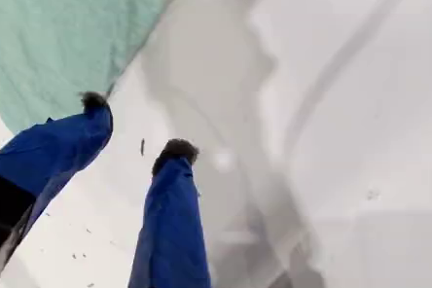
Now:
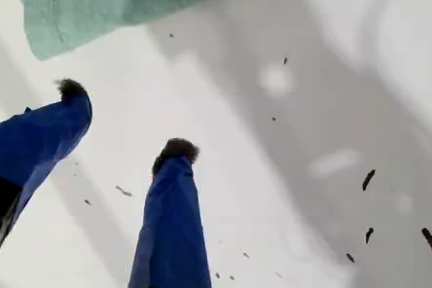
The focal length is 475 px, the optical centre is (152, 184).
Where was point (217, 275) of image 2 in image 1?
[70, 251]
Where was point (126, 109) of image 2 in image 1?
out of view
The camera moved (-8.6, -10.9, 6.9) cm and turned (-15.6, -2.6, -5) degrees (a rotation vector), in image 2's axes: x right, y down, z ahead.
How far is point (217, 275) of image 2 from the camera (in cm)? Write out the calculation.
Match in image 1: (70, 251)
Lens distortion: small
Without the rotation = (70, 251) rotated by (15.6, 2.6, 5) degrees = (92, 115)
Shift in y = 115 - 275 = -160 px
Pixels from centre = 115 - 184 = -69 px
Depth = (focal length × move down - pixels from centre × move ahead) / shift = (475 × (-10.9) - (-69) × 6.9) / (-160) = (-5177.5 - (-476.1)) / (-160) = -4701.4 / (-160) = 29.4 cm
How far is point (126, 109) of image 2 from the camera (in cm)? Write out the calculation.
Match in image 1: out of view, so can't triangulate
Depth ≈ 25.3 cm
